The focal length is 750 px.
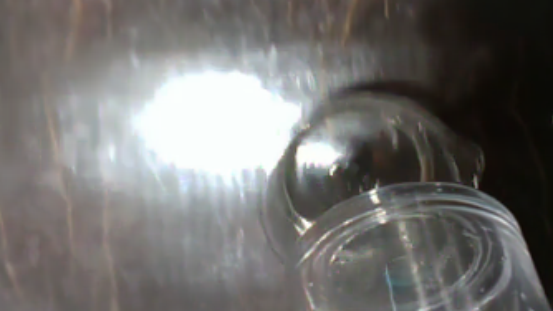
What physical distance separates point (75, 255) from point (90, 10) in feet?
0.435

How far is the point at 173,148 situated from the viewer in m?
0.407

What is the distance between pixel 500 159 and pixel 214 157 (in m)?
0.154

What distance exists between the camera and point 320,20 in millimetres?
397

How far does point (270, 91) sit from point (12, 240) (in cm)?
16.3

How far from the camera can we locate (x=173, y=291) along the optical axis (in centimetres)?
41.4

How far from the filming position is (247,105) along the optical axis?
403 mm

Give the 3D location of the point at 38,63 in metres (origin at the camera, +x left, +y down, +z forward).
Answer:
(0.126, -0.049, 0.406)

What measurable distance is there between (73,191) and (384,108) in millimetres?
174

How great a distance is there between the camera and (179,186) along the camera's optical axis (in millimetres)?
408

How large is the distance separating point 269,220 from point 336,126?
63 millimetres

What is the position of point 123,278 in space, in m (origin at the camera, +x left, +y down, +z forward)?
(0.084, 0.068, 0.414)

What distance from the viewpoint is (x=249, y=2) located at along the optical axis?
0.399 meters

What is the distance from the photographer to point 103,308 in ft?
1.366

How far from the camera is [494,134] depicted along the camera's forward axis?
15.69 inches

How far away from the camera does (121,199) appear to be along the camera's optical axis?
1.347 feet

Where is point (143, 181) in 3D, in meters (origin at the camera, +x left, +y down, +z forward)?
(0.072, 0.014, 0.409)

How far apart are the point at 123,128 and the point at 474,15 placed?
19.6cm
